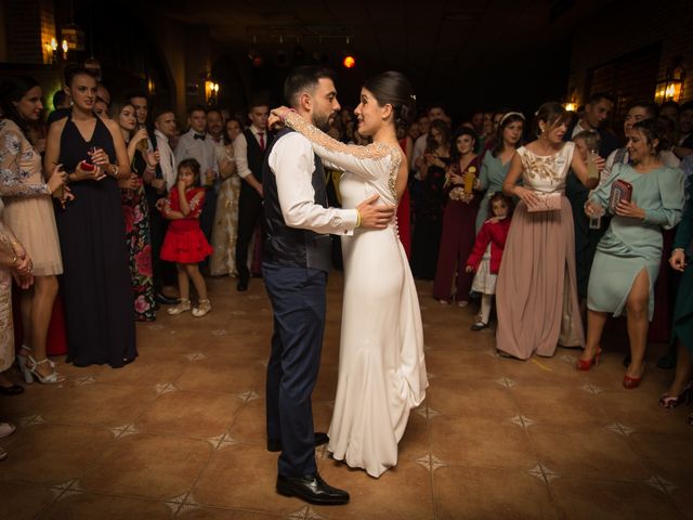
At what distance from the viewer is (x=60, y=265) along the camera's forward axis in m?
3.15

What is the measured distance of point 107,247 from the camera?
331 cm

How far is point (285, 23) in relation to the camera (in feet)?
33.4

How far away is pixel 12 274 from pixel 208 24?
9280 mm

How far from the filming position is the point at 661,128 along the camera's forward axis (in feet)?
10.3

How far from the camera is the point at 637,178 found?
3.18 m

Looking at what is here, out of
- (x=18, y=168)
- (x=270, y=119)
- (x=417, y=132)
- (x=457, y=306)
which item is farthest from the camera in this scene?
(x=417, y=132)

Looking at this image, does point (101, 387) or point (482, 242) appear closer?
point (101, 387)

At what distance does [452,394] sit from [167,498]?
1.66m

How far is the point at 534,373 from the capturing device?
3.48 m

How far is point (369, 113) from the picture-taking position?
2.19 metres

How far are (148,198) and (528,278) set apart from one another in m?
3.03

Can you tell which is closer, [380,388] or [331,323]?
[380,388]

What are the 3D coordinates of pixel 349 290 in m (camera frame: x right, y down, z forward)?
(0.01, 0.13, 2.21)

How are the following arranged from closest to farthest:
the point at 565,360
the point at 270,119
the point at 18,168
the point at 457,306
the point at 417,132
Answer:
1. the point at 270,119
2. the point at 18,168
3. the point at 565,360
4. the point at 457,306
5. the point at 417,132

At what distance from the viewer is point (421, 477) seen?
2.35m

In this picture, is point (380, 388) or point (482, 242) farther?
point (482, 242)

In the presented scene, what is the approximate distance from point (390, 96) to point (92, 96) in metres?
1.92

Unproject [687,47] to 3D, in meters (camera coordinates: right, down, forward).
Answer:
(4.02, -2.51, 6.42)

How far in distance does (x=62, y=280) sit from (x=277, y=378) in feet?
6.01

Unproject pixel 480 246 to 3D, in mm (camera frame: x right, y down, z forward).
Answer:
(1028, -104, 4176)

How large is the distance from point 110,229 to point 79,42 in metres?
4.31

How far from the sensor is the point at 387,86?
216 cm
